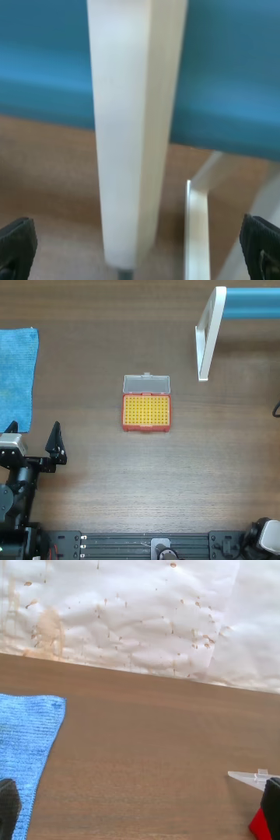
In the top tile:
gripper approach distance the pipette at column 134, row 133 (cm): 0.5
